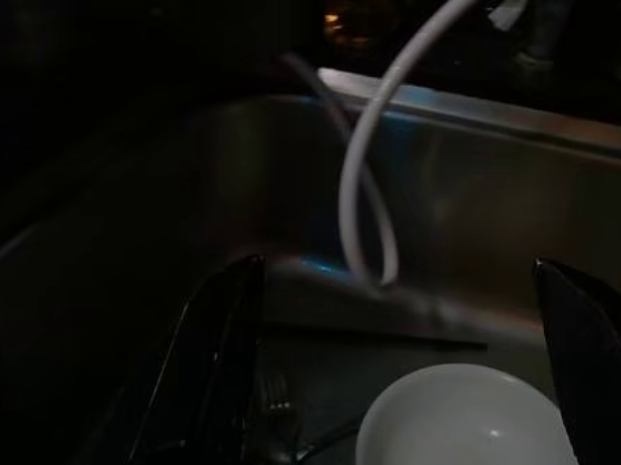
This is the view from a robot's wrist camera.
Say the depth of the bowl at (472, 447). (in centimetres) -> 39.4 centimetres.
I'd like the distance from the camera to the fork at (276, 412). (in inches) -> 16.9 inches.
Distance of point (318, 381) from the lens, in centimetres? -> 44.9 centimetres.
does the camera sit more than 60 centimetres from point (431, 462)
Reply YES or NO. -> NO.
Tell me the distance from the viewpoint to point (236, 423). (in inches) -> 3.3 inches.
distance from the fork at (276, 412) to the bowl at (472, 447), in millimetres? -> 146 millimetres.
